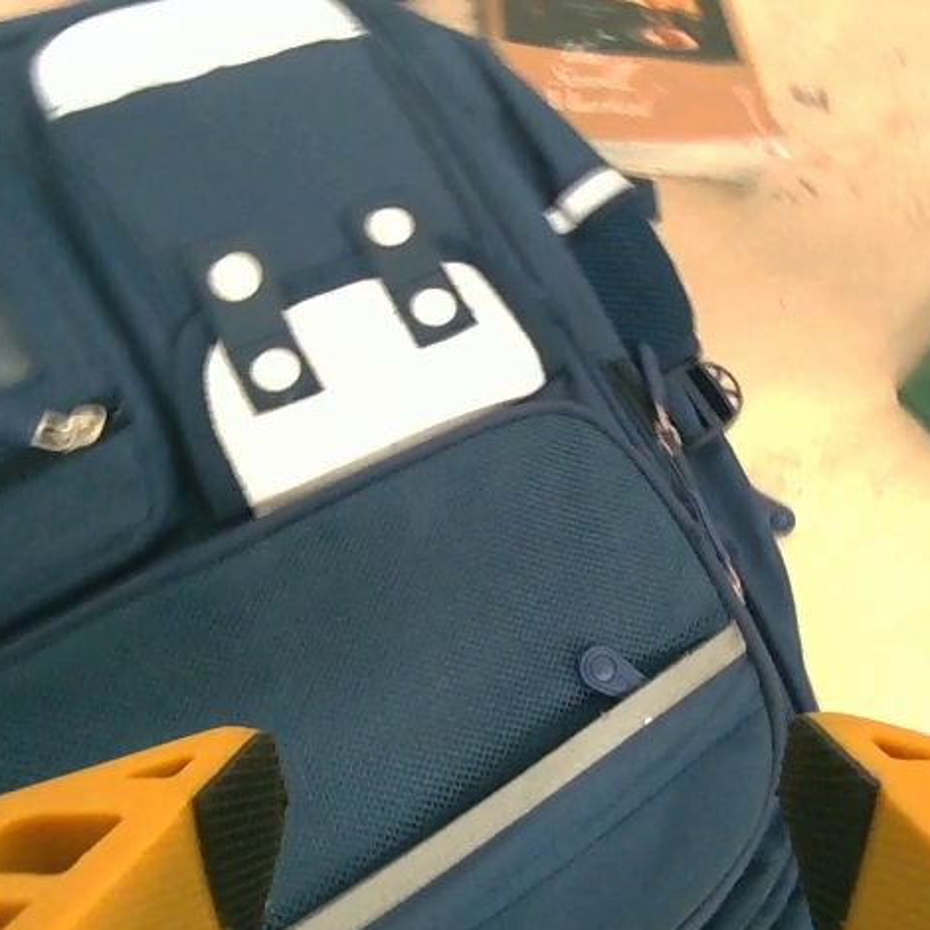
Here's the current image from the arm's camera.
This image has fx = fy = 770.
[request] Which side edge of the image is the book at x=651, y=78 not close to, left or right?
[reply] left
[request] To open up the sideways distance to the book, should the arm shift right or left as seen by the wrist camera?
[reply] left
